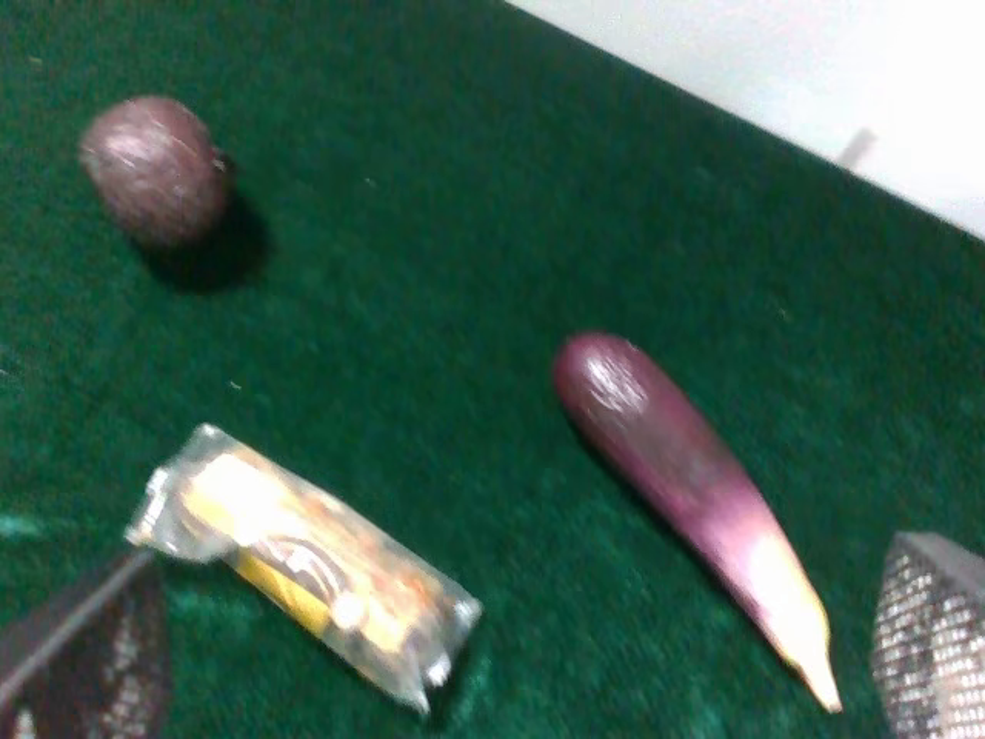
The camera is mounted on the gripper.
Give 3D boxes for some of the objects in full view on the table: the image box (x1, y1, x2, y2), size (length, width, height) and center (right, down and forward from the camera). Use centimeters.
- wrapped snack bar: [126, 425, 482, 714], [13.4, 5.0, 3.3], [-7.1, 7.4, 36.0] cm
- dark purple round fruit: [80, 97, 232, 248], [5.0, 4.9, 6.0], [-13.7, -7.5, 39.8] cm
- purple eggplant: [554, 333, 842, 713], [17.4, 3.6, 4.3], [8.7, 5.9, 38.4] cm

